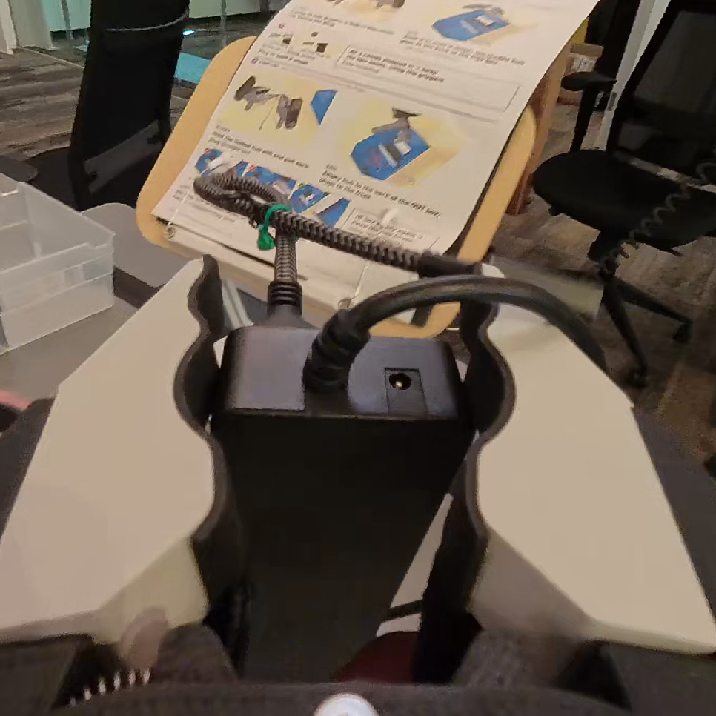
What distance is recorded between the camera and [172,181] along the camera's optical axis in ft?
1.873

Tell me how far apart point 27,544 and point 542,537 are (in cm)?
6.0

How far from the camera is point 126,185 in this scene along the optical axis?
160.0cm

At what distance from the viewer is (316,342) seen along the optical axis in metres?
0.107

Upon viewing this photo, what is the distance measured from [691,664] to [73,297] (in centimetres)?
73.0

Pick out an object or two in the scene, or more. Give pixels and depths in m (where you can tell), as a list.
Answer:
- illustrated instruction sheet (370, 99): 0.523 m
- braided cable (286, 222)
- black hub (336, 430): 0.107 m
- smooth black cable (409, 296)

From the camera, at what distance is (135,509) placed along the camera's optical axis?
0.242 ft

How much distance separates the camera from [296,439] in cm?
10.8

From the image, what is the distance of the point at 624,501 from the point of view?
7.8 cm

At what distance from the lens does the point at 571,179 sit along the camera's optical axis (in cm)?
181.6

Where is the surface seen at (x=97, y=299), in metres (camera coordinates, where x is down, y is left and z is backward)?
(-0.075, 0.319, -0.715)

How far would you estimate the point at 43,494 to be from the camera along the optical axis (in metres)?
0.075

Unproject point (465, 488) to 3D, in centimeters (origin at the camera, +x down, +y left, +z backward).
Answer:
(1.7, -1.4, -8.0)
